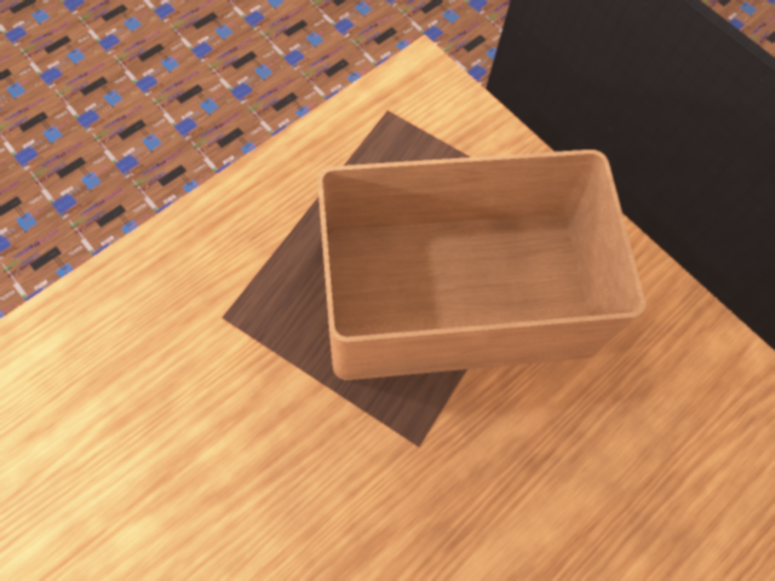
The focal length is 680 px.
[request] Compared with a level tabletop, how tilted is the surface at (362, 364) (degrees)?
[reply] 90 deg
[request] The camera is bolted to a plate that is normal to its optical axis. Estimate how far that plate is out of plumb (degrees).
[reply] 68 deg
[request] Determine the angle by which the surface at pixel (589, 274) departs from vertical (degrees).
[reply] 0 deg
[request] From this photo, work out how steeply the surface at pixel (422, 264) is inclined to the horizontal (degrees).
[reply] 0 deg
